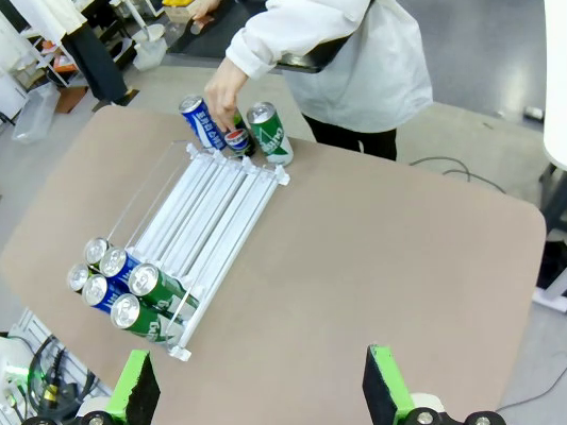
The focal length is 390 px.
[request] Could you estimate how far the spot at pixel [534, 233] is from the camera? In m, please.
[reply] About 0.54 m.
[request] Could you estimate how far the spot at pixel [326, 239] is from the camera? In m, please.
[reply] About 0.64 m.
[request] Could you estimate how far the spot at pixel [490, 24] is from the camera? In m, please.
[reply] About 2.08 m.
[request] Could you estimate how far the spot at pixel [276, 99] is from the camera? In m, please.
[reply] About 2.16 m.
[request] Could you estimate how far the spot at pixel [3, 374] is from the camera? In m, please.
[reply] About 0.74 m.
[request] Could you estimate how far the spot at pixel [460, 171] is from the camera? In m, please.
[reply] About 1.64 m.
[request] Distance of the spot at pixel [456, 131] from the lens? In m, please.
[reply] About 1.75 m.
